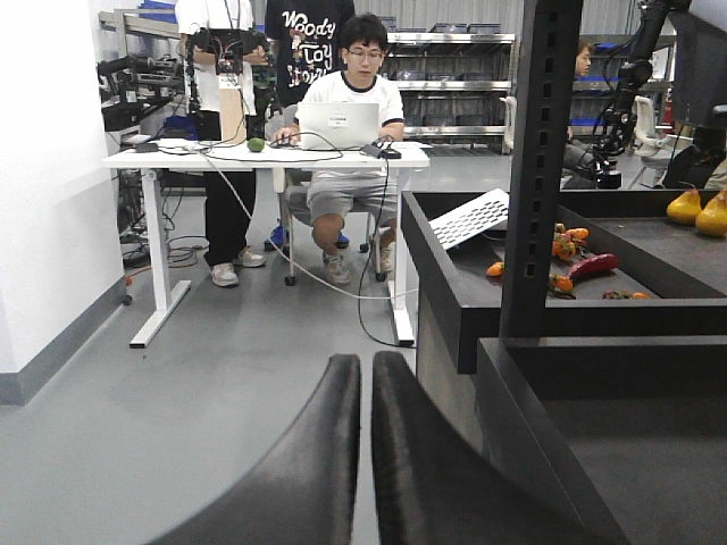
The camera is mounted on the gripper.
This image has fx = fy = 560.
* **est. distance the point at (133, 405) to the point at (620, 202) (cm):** 167
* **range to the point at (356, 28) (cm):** 243
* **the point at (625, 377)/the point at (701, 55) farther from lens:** point at (701, 55)
